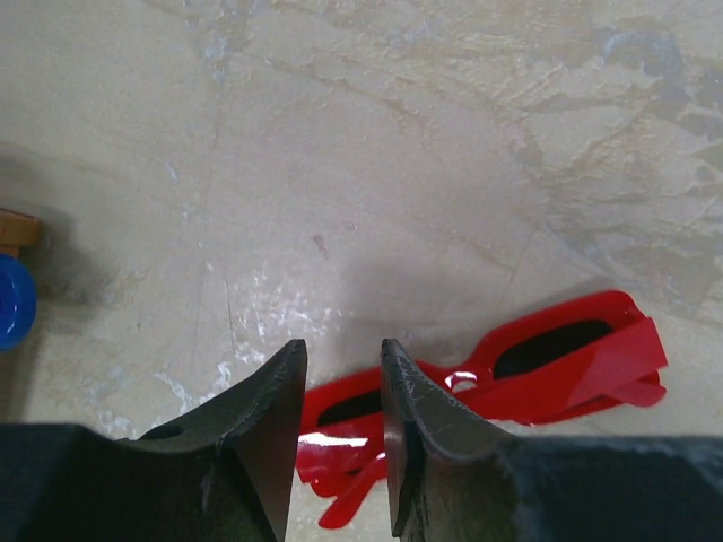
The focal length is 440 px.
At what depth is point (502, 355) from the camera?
176mm

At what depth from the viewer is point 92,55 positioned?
19.1 centimetres

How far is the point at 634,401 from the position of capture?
0.164m

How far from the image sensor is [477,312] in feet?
0.594

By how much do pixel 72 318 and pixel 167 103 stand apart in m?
0.105

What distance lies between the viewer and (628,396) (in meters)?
0.163

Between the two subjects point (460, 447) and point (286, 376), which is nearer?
point (460, 447)

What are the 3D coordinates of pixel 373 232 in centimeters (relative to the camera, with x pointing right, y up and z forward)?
(0.3, 1.8, 18.4)

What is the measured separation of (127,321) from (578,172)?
7.96 inches

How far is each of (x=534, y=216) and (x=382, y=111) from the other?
0.076 m

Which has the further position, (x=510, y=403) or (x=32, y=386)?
(x=32, y=386)

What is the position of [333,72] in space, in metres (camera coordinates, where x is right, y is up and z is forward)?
(-0.014, 0.085, 0.183)

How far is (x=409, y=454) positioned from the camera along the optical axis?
2.56 inches

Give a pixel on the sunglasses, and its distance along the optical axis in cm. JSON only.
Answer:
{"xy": [565, 361], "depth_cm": 15.6}

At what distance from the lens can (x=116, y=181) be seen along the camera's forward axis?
0.629ft

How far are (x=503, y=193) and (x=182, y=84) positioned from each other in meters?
0.145

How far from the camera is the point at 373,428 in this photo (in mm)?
165

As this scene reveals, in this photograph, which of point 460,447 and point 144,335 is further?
point 144,335
